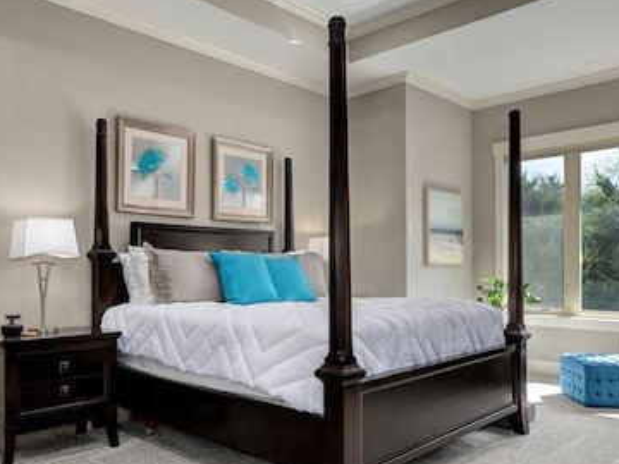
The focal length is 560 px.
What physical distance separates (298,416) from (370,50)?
3.71 meters

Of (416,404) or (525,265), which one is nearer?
(416,404)

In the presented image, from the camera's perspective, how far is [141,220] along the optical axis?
429 cm

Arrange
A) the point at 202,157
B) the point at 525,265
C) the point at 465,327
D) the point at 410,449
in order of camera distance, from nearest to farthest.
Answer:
the point at 410,449 → the point at 465,327 → the point at 202,157 → the point at 525,265

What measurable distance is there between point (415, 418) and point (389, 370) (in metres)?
0.35

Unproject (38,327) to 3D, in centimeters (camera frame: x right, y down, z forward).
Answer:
(-181, 64, 358)

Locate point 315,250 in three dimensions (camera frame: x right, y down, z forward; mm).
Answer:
(48, 184, 5456)

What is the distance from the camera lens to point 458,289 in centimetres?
637

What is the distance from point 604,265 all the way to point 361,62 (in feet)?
10.4

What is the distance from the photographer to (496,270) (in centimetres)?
642

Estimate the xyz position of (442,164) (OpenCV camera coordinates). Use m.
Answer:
(1.43, -0.72, 6.22)

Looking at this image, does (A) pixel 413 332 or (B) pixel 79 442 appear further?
(B) pixel 79 442

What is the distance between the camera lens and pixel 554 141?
6079 mm

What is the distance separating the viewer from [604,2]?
14.1ft

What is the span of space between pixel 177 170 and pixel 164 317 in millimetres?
1581

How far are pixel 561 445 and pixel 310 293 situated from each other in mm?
1950

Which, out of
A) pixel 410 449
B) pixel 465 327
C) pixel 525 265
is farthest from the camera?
pixel 525 265

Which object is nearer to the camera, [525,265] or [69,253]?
[69,253]

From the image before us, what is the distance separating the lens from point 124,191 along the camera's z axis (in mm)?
4146

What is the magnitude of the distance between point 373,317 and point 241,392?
781mm

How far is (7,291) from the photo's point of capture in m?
3.48

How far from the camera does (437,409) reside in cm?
298

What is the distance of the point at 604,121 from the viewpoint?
581 cm
